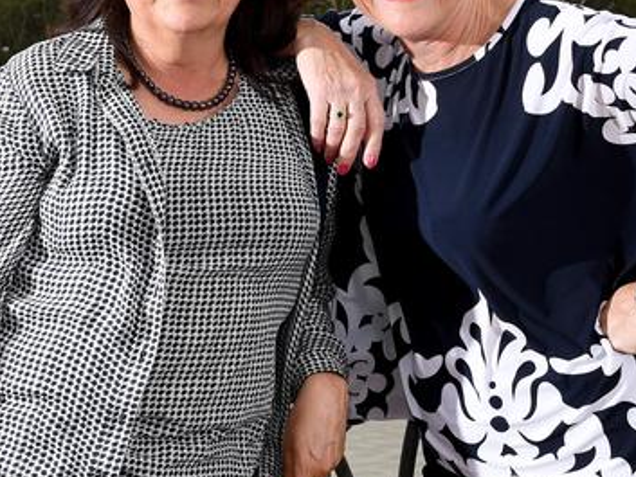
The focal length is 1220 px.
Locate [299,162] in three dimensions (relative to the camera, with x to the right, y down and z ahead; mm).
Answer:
(-27, -115, 1860)

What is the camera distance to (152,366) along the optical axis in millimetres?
1677

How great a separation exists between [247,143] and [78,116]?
0.25 metres

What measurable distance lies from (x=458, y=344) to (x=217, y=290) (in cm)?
41

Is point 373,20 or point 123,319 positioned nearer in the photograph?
point 123,319

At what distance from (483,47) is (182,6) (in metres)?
0.46

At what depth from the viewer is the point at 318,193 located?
1.90 meters

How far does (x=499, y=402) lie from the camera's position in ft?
6.09

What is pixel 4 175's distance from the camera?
165 centimetres

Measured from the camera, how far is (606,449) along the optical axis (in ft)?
5.89

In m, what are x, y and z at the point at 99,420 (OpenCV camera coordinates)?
(-0.30, 0.25, 1.68)

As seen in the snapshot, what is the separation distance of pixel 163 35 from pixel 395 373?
2.36 feet

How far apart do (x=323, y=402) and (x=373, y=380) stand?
183 millimetres

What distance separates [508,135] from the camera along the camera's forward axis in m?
1.79

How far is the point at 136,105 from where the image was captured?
174cm

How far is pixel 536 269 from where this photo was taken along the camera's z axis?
182 cm

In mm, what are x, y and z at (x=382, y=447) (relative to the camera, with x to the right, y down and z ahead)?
(504, 1621, 9642)

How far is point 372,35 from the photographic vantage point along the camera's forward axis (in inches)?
81.6

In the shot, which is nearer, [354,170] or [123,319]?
[123,319]

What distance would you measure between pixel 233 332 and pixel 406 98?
1.59 ft
